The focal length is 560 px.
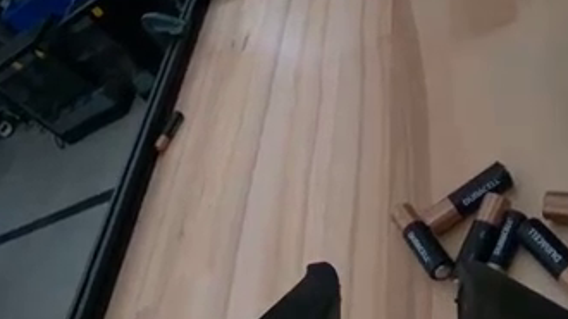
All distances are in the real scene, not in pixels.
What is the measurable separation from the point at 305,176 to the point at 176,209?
0.133 m

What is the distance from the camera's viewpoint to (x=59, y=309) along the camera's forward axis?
218.9 centimetres

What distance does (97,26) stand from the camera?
2.469 m

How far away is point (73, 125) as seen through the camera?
9.884 ft

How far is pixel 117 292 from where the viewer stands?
0.450 m

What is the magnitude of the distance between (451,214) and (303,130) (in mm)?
165

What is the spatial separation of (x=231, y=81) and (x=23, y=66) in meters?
2.562

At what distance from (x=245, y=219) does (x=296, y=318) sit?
0.324 meters

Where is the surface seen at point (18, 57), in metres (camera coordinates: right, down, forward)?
(-1.232, -0.470, 2.755)

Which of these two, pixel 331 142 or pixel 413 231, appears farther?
pixel 331 142

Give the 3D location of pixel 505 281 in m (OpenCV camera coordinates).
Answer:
(0.037, 0.021, 0.090)

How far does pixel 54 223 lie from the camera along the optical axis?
2661 millimetres

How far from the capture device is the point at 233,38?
59.2 cm

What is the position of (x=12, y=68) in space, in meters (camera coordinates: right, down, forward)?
(-1.281, -0.430, 2.808)

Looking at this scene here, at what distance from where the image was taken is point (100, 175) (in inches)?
104.47

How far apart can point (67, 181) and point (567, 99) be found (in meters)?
2.825

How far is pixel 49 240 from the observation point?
257.9 centimetres

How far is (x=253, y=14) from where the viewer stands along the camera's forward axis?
0.596m

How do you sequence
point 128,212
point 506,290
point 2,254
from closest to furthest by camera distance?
point 506,290 → point 128,212 → point 2,254

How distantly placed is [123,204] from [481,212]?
1.087 feet

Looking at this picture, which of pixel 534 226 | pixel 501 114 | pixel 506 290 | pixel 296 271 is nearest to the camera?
pixel 506 290

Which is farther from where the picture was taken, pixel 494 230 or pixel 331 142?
pixel 331 142

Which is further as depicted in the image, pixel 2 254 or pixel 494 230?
pixel 2 254
